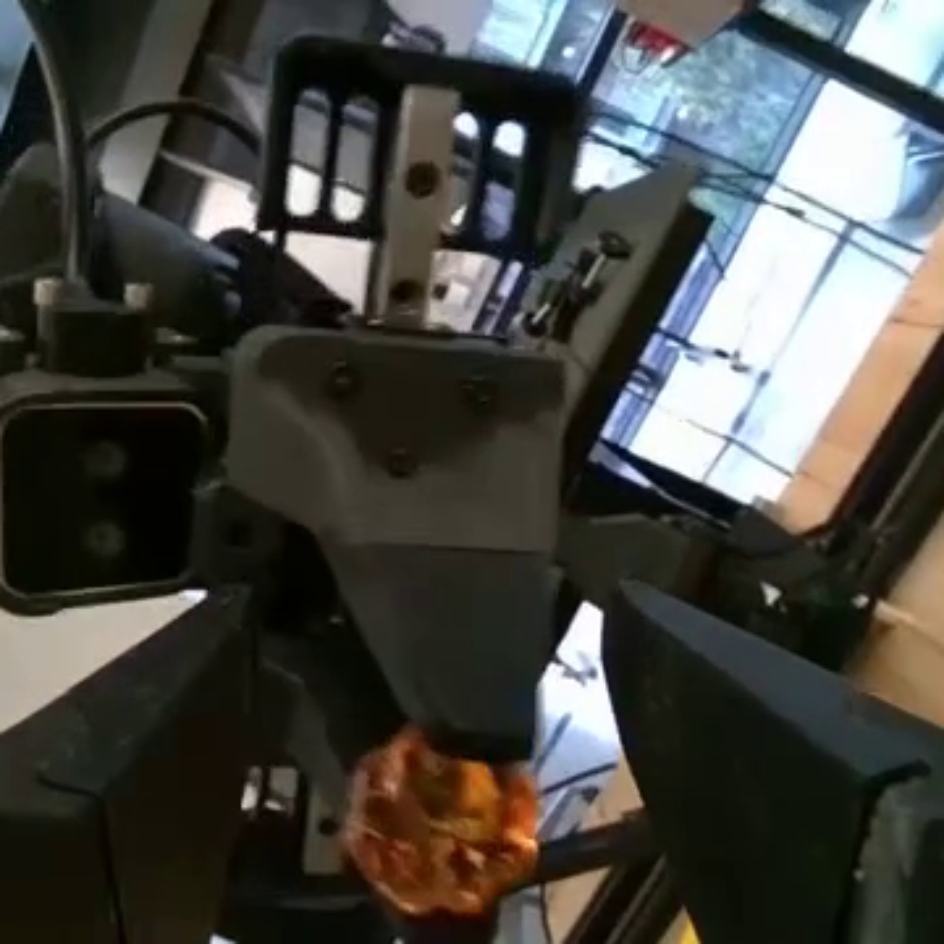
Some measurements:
Q1. How would you describe where the tiny orange pumpkin-like trinket seen at (441, 822) is, relative to the fingers, on all three gripper axes?
A1. left 0.1 cm; down 2.1 cm; back 1.4 cm

